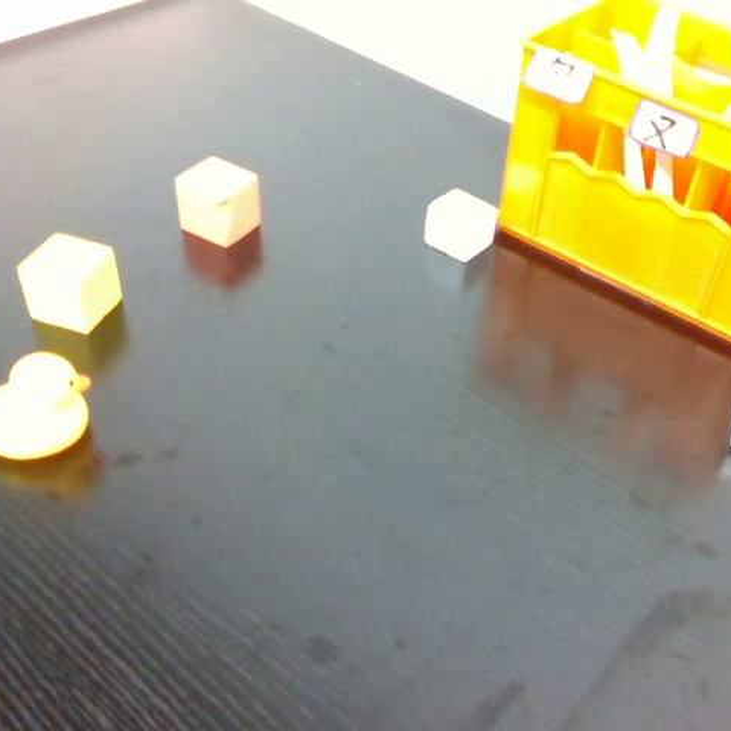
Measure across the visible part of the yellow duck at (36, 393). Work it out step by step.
True size: about 5.1 cm
Edge pixels: (36, 352), (36, 460)
Size in the image = 460 - 352 = 108 px
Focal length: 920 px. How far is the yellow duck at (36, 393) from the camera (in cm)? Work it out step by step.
Distance = focal length * true size / size in the image = 920 * 5.1 / 108 = 43.4 cm
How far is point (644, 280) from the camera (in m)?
0.585
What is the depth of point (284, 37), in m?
0.801
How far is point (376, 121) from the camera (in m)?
0.720
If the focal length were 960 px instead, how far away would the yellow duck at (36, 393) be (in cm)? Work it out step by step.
Distance = focal length * true size / size in the image = 960 * 5.1 / 108 = 45.3 cm
